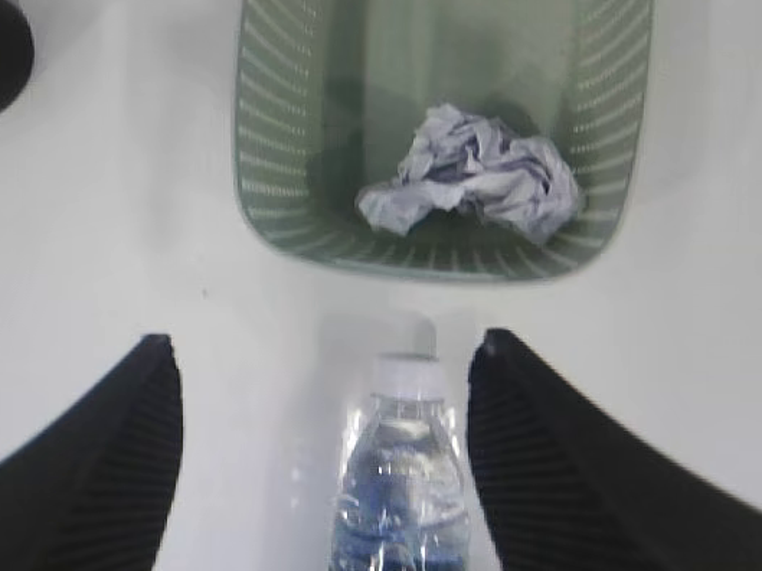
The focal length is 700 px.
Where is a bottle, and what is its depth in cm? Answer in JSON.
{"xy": [402, 515], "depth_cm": 29.6}
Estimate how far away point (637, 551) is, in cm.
6.2
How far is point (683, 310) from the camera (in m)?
0.330
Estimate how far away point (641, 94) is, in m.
0.254
